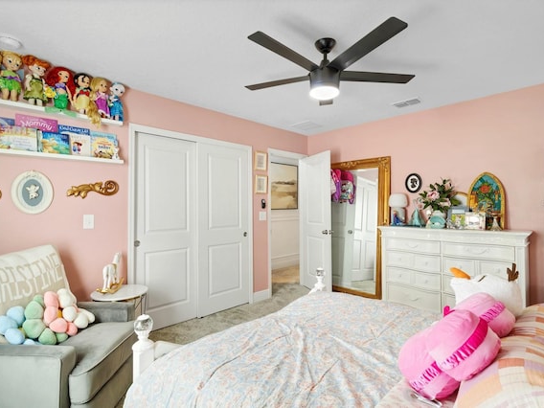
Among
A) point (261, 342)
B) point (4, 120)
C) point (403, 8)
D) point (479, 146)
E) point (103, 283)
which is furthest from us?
point (479, 146)

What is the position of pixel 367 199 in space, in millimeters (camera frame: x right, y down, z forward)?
(1387, -63, 4154)

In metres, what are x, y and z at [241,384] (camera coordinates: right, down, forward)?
(-0.11, 0.66, 1.05)

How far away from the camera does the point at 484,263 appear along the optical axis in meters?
2.83

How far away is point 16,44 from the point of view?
210 centimetres

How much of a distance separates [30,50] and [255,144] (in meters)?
2.49

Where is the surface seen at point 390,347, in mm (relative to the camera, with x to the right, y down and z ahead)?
(559, 678, 1350)

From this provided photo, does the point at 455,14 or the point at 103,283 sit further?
the point at 103,283

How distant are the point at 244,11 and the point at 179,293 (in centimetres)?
282

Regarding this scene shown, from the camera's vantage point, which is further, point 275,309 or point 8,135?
point 275,309

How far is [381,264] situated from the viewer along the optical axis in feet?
12.8

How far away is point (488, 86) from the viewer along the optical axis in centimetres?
288

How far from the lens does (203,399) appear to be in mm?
1029

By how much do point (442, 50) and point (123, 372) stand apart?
10.8 ft

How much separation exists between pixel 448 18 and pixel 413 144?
2.03 meters

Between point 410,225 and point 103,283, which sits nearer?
point 103,283

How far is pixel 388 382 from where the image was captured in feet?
3.52

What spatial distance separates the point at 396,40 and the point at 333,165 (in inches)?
98.7

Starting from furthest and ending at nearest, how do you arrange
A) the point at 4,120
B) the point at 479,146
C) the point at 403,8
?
the point at 479,146
the point at 4,120
the point at 403,8

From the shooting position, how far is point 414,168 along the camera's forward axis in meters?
3.70

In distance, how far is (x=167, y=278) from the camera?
3160 millimetres

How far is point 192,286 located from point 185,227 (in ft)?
2.33

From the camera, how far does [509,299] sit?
131cm
